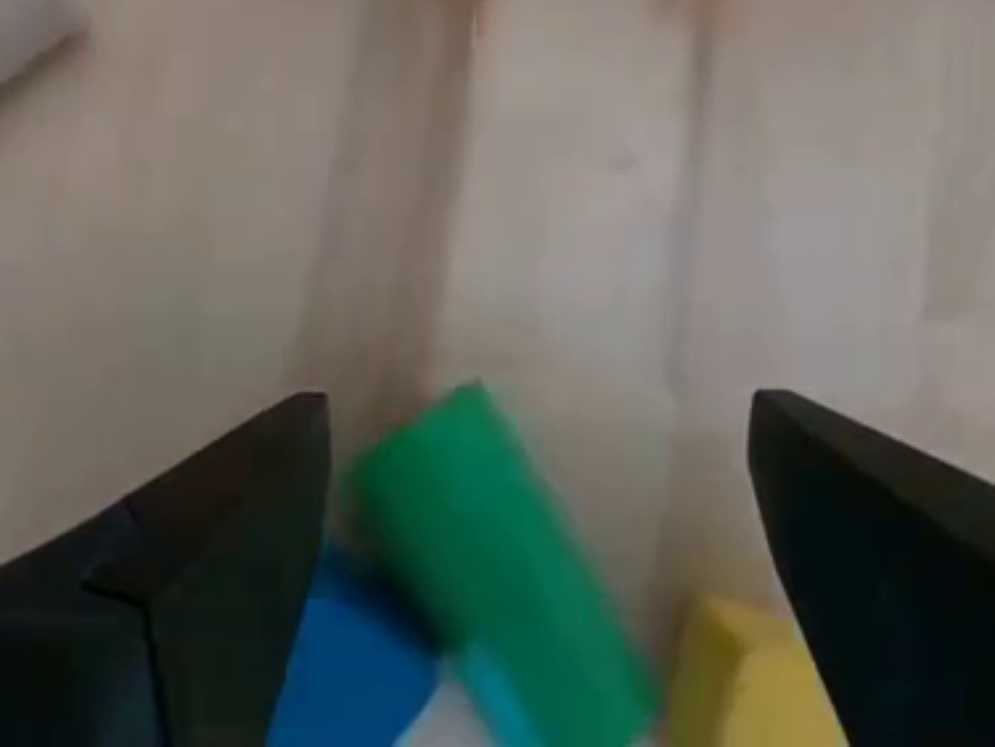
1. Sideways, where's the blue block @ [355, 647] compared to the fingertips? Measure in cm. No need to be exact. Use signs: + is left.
3
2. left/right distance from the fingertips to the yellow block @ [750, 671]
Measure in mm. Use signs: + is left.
-36
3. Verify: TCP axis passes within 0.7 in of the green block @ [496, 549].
No
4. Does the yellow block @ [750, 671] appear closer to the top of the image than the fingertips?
No
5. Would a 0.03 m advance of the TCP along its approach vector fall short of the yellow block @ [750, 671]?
No
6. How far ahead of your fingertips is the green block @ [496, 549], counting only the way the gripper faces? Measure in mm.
14
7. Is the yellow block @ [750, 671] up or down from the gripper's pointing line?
down
